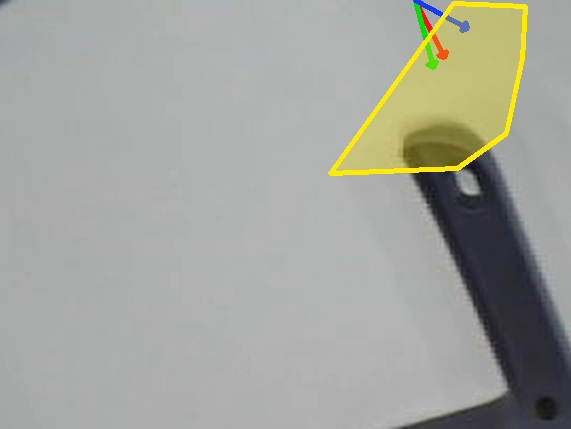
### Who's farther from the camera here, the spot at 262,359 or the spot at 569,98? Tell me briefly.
My answer is the spot at 262,359.

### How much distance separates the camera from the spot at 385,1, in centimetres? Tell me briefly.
35.1 centimeters from the camera.

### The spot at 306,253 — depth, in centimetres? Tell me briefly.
The camera is 40.9 centimeters from the spot at 306,253.

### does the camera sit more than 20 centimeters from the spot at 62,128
yes

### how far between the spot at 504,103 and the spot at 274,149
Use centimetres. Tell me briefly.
About 8.5 centimeters.

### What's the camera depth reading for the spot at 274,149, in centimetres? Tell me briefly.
About 38.7 centimeters.

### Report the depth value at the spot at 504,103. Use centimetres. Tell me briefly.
I'd estimate 36.5 centimeters.

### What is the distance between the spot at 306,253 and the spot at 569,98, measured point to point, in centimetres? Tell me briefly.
Around 11.8 centimeters, point to point.

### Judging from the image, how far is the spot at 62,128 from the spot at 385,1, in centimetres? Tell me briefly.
Approximately 12.8 centimeters.

